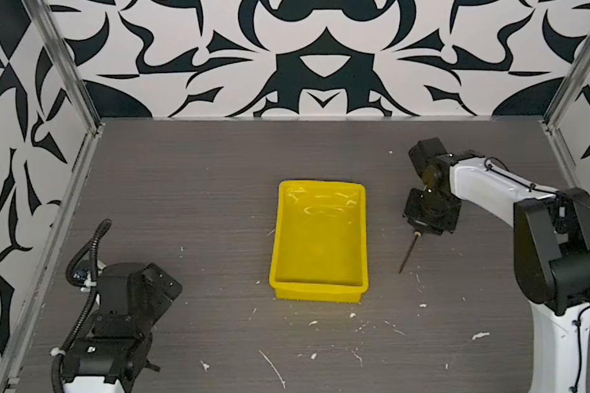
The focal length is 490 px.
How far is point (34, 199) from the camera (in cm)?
103.6
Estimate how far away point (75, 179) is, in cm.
119.1
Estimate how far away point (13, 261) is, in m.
0.92
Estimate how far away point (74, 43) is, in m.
1.11
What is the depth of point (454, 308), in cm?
92.4
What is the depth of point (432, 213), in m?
0.90
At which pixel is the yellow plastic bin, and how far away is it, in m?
(318, 254), 0.992 m
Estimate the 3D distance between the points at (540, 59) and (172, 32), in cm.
85.3
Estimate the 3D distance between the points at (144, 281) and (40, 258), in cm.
52.3
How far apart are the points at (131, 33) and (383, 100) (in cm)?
62.2
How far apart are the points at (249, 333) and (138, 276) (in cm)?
32.0
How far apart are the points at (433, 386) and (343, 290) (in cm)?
22.1
